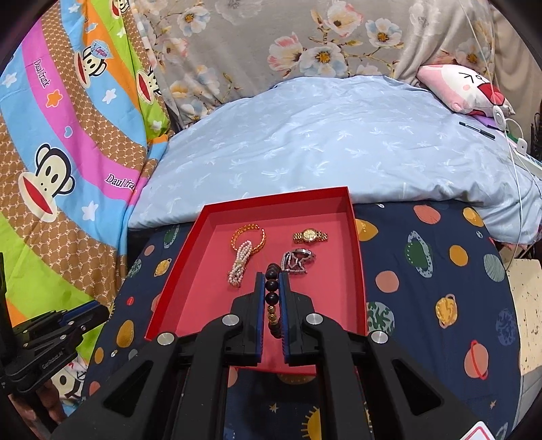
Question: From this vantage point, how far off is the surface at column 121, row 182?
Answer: 50.2 cm

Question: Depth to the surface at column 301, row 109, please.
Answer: 64.1 cm

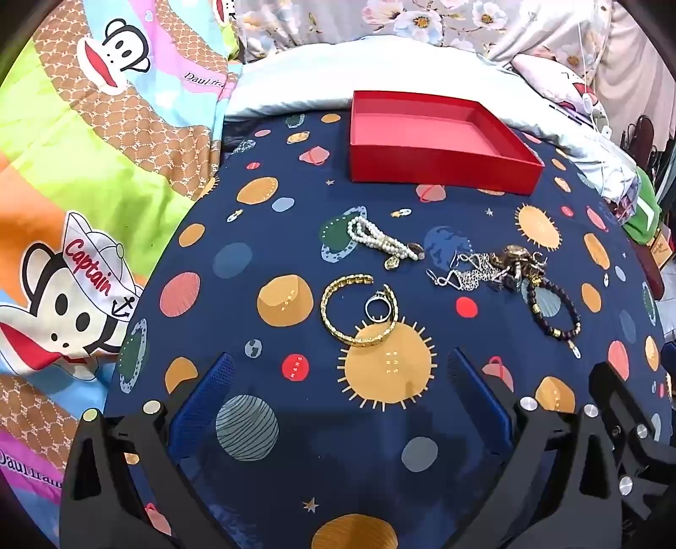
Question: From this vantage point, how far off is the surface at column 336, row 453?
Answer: 13.7 cm

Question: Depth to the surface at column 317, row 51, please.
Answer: 74.8 cm

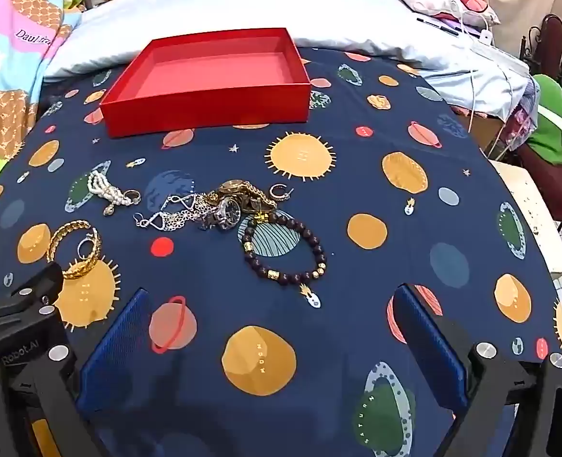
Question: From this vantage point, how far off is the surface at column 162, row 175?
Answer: 27.4 cm

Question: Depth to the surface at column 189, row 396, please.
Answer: 16.2 cm

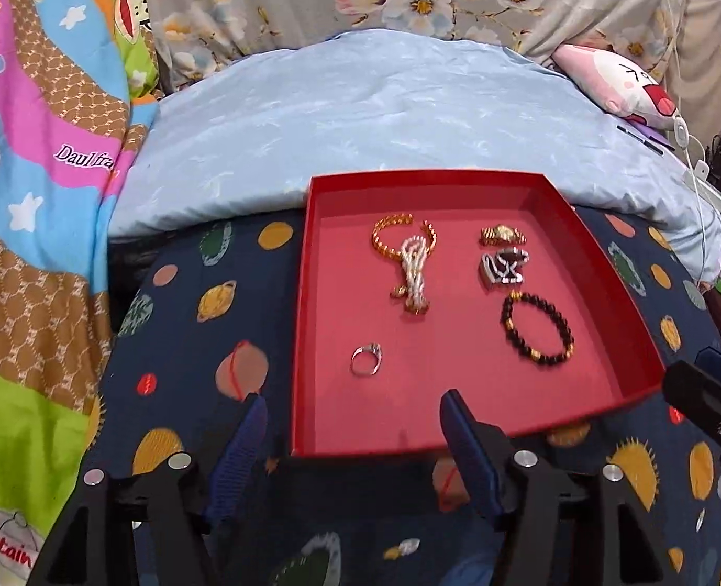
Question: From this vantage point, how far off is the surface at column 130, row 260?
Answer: 32.1 cm

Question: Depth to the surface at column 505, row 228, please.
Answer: 28.1 cm

